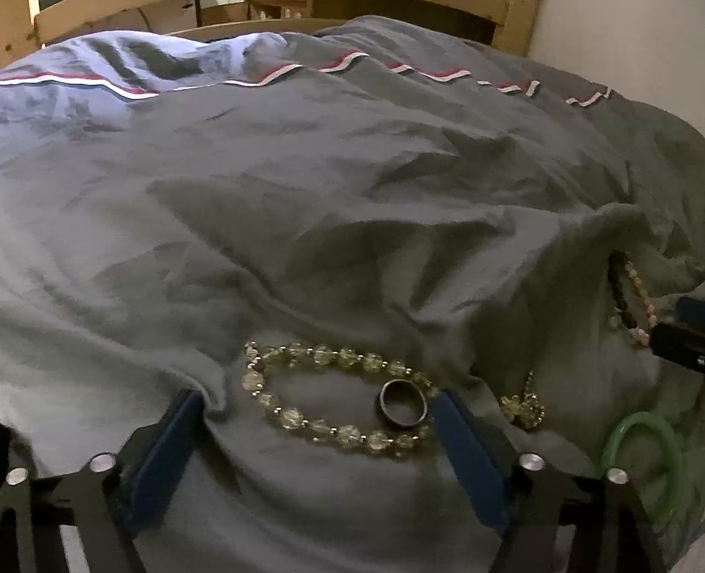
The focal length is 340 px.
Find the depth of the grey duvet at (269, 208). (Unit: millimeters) Approximately 141 mm.
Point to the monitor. The camera can't see the monitor from here.
